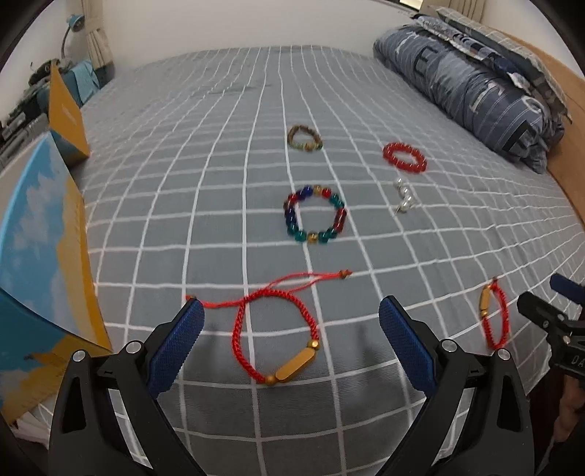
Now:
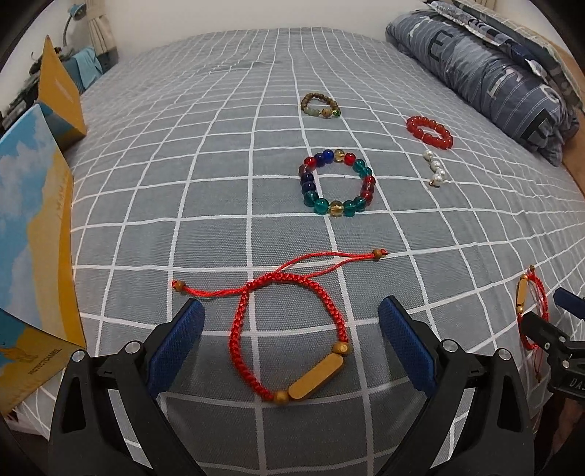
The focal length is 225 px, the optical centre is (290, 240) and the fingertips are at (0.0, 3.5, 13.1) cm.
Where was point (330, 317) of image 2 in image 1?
[306, 322]
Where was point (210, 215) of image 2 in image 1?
[213, 244]
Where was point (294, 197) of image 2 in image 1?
[280, 229]
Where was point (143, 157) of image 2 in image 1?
[150, 188]
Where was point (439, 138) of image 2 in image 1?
[413, 163]
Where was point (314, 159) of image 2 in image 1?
[296, 196]
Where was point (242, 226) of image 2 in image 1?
[239, 252]
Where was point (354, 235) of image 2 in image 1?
[326, 259]
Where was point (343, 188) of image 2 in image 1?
[319, 219]
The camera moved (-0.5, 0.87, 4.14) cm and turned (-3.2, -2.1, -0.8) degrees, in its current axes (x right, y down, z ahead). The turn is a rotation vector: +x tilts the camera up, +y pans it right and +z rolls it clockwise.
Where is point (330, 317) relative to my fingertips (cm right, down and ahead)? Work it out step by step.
Match in image 1: (306, 322)
Lens distortion: too large to triangulate
Depth ≈ 10.8 cm
Right of the camera ≈ 2.0 cm
Down from the camera ≈ 3.9 cm
From the fingertips = (right, down, depth) − fingertips = (2.0, 3.9, 10.8) − (0.0, 3.5, 13.1) = (2.0, 0.4, -2.3) cm
Between the fingers? maybe
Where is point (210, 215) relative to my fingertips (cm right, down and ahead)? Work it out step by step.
Match in image 1: (213, 244)
Lens distortion: too large to triangulate
Depth ≈ 14.3 cm
Right of the camera ≈ -5.4 cm
Down from the camera ≈ -1.6 cm
From the fingertips = (right, down, depth) − fingertips = (-5.4, -1.6, 14.3) − (0.0, 3.5, 13.1) = (-5.4, -5.1, 1.2) cm
Between the fingers? no
